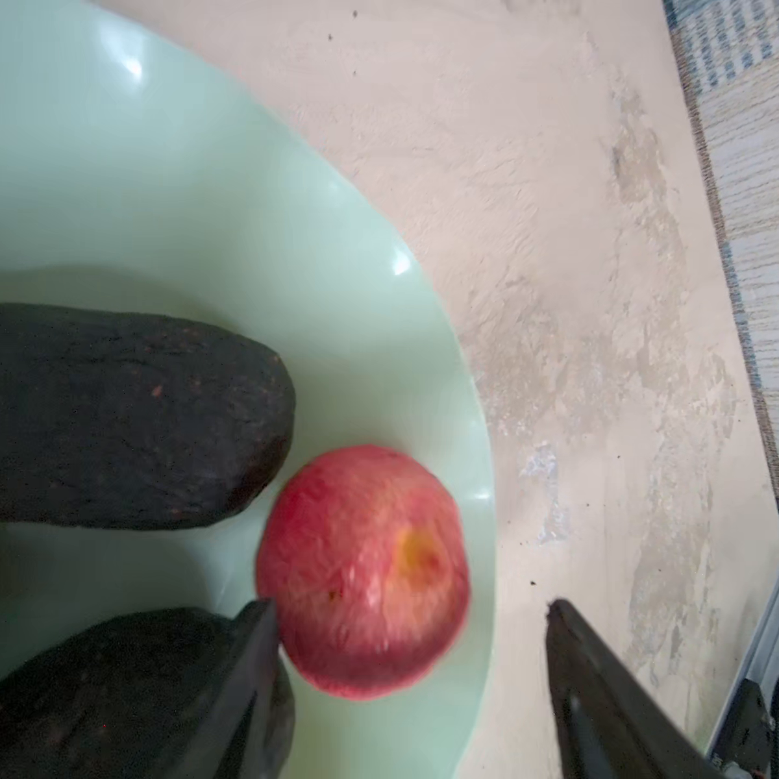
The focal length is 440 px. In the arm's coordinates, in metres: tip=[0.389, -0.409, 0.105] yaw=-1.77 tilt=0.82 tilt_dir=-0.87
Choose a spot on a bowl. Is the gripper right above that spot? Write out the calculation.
Bowl: at (41, 160)
Spot straight below the gripper: (405, 628)
Error right in the picture ≈ -0.073 m
Error up in the picture ≈ 0.097 m
Picture right, in the arm's axes = (cos(yaw), sin(yaw)) = (cos(-1.77), sin(-1.77)) = (-0.198, -0.980)
Picture up, in the arm's axes = (-sin(yaw), cos(yaw)) = (0.980, -0.198)
Move = error right · picture right + error up · picture up = -0.073 · (-0.198, -0.980) + 0.097 · (0.980, -0.198) = (0.110, 0.052) m
Goal = tip + move = (0.389, -0.409) + (0.110, 0.052) = (0.499, -0.357) m
Distance to move = √(0.110² + 0.052²) = 0.122 m
Lined up (within 0.02 m)? 0.122 ≥ 0.02, so no
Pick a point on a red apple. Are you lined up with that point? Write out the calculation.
Red apple: at (361, 561)
Spot straight below the gripper: (405, 628)
Error right in the picture ≈ -0.009 m
Error up in the picture ≈ 0.014 m
Picture right, in the arm's axes = (cos(yaw), sin(yaw)) = (cos(-1.77), sin(-1.77)) = (-0.198, -0.980)
Picture up, in the arm's axes = (-sin(yaw), cos(yaw)) = (0.980, -0.198)
Move = error right · picture right + error up · picture up = -0.009 · (-0.198, -0.980) + 0.014 · (0.980, -0.198) = (0.016, 0.006) m
Goal = tip + move = (0.389, -0.409) + (0.016, 0.006) = (0.405, -0.403) m
Distance to move = √(0.016² + 0.006²) = 0.017 m
Lined up (within 0.02 m)? 0.017 < 0.02, so yes
